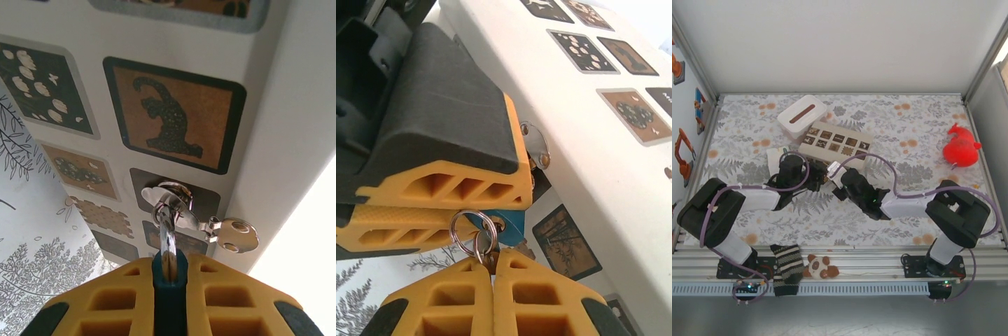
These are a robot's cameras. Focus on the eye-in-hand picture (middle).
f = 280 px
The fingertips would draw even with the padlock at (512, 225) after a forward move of 1.0 cm.
